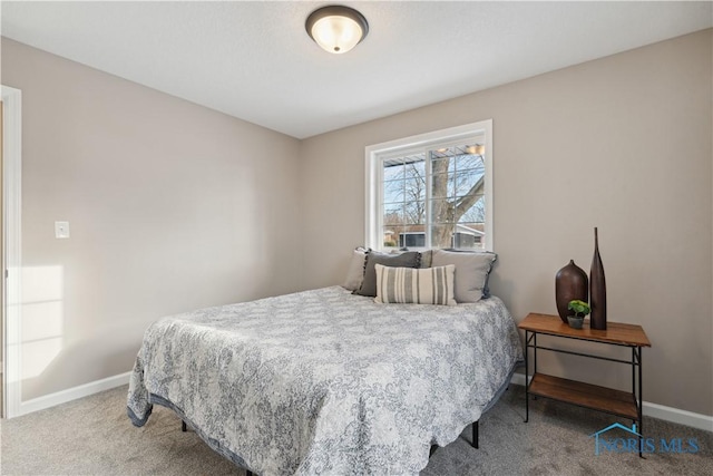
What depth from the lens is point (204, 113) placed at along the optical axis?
3240 millimetres

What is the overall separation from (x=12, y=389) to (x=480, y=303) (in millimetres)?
3189

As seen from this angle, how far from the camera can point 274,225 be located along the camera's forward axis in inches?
156

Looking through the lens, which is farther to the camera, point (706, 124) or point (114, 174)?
point (114, 174)

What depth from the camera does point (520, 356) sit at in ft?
8.20

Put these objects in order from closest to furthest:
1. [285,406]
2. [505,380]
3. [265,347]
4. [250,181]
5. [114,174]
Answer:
[285,406], [265,347], [505,380], [114,174], [250,181]

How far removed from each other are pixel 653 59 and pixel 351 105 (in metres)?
2.25

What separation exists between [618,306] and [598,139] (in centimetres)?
117

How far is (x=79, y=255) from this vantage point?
2.48 meters

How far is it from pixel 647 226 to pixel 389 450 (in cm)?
224

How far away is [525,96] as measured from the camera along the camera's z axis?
8.76ft

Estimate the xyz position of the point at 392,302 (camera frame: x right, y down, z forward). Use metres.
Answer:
(0.28, 0.49, 2.54)

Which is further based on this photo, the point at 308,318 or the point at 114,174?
the point at 114,174

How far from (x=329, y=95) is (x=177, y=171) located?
154cm

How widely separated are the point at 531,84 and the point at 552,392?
2.27 m

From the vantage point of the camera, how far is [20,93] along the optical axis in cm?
221

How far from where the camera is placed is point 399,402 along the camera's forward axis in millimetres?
1235

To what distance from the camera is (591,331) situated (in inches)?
79.3

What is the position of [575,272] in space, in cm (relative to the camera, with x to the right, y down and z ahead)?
(145, 23, 221)

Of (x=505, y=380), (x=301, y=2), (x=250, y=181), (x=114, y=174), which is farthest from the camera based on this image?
(x=250, y=181)

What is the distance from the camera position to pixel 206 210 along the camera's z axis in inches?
129

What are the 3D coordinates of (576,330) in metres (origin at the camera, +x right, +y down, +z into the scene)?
(1.35, 0.57, 2.05)
